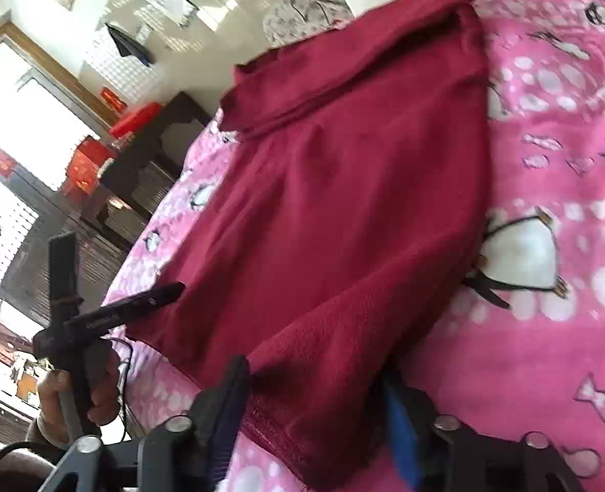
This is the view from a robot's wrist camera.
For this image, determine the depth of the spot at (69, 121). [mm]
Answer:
Approx. 1981 mm
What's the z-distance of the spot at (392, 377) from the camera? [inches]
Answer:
Approx. 3.9 in
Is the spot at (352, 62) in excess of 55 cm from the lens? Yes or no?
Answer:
No
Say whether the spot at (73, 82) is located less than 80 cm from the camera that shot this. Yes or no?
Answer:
No
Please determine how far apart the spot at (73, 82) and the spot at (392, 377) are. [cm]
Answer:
Approx. 309.9 cm
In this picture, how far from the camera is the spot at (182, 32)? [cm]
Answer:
Approx. 142.3 cm
